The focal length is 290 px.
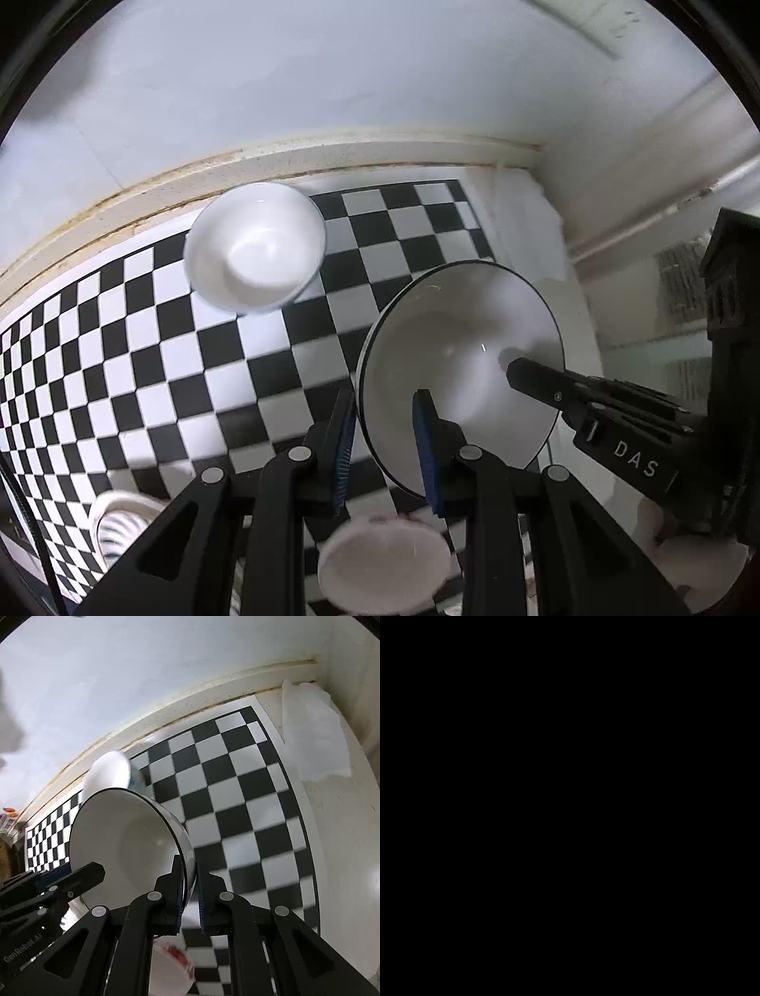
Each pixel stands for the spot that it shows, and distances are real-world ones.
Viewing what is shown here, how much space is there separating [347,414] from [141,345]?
0.250 m

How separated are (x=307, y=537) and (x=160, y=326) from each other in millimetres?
245

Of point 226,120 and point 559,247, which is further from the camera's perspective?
point 559,247

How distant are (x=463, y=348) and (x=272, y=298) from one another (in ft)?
0.562

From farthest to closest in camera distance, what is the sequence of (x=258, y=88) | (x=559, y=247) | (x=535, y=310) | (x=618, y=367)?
1. (x=618, y=367)
2. (x=559, y=247)
3. (x=258, y=88)
4. (x=535, y=310)

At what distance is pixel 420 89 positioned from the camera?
21.6 cm

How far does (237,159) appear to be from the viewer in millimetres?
229

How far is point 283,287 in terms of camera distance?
25.2 cm

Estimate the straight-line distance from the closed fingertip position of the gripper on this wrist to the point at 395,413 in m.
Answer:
0.025

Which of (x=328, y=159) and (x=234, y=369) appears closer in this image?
(x=234, y=369)

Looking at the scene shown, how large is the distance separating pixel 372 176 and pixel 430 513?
36.6 cm

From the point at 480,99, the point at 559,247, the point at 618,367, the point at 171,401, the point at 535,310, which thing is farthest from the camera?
the point at 618,367

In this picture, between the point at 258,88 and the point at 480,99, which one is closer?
the point at 258,88

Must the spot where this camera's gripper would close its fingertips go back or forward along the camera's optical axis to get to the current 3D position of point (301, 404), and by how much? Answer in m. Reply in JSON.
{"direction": "forward", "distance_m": 0.107}

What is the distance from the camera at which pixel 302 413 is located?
237mm

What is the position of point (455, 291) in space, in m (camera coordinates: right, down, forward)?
(0.037, -0.016, 0.144)

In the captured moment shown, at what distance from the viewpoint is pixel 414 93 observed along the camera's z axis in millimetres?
221

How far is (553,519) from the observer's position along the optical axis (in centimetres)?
4.6

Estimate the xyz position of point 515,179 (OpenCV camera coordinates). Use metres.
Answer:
(0.181, -0.194, 0.329)

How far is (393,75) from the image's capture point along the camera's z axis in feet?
0.628

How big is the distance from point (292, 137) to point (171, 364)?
0.254 m

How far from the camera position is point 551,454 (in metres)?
0.281

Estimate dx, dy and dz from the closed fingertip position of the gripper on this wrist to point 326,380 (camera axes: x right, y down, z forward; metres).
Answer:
(-0.050, 0.016, 0.117)

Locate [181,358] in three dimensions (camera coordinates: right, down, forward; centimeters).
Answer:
(-18.7, 3.4, 21.9)

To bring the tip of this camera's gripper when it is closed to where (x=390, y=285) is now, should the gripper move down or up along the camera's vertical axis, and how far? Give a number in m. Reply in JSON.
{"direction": "up", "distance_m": 0.069}

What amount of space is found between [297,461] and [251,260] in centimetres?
22.7

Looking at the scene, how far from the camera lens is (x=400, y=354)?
15.3cm
